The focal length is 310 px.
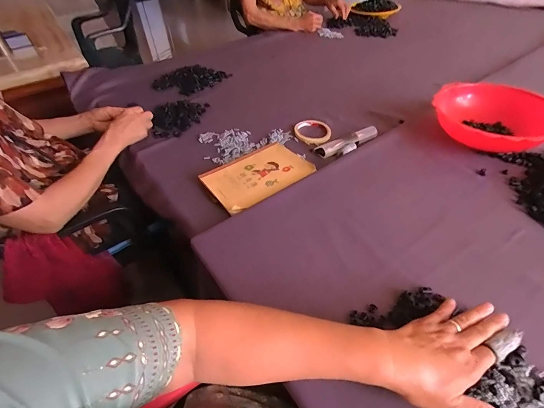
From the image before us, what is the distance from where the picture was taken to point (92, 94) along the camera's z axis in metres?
1.128

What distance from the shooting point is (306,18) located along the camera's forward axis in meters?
1.373

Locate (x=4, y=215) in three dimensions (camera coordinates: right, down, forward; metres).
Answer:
(-0.463, 0.020, 0.530)

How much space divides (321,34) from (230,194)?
3.754 ft

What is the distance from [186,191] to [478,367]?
0.600 meters

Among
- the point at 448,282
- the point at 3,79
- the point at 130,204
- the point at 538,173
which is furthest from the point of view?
the point at 3,79

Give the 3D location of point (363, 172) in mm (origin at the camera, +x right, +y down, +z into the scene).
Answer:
(189, -66, 634)

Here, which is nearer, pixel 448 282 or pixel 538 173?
pixel 448 282

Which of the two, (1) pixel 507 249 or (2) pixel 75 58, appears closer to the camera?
(1) pixel 507 249

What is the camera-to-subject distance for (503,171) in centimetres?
62.0

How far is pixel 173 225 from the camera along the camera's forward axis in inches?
34.28

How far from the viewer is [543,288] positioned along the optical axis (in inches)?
17.40

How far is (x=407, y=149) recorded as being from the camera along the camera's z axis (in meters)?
0.692

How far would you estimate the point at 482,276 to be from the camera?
0.468m

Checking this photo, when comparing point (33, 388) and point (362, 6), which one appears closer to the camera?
point (33, 388)

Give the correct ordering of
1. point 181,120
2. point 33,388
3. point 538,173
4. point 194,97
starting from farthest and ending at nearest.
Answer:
point 194,97 → point 181,120 → point 538,173 → point 33,388

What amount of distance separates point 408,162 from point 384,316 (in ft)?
1.215

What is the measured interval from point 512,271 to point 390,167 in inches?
11.01

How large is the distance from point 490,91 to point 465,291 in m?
0.517

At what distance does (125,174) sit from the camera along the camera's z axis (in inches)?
29.98

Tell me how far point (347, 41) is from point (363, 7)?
14.97 inches

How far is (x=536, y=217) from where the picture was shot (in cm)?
53.0

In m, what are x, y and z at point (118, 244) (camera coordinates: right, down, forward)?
(-0.392, 0.103, 0.786)
